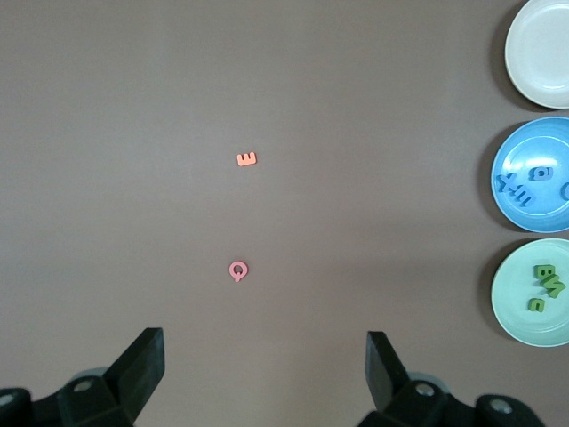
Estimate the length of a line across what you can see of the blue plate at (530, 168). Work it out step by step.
Physical span ≈ 18.4 cm
Edge pixels: (529, 123), (529, 229)
Span in pixels = 229 − 123 = 106 px
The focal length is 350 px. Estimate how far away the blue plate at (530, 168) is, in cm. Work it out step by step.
Distance from the camera = focal length × physical span ÷ span in pixels = 350 × 18.4 ÷ 106 = 60.8 cm
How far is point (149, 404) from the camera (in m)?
0.677
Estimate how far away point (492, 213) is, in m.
0.618
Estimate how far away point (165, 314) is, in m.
0.657
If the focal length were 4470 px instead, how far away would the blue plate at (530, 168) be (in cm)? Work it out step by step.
Distance from the camera = focal length × physical span ÷ span in pixels = 4470 × 18.4 ÷ 106 = 775.9 cm
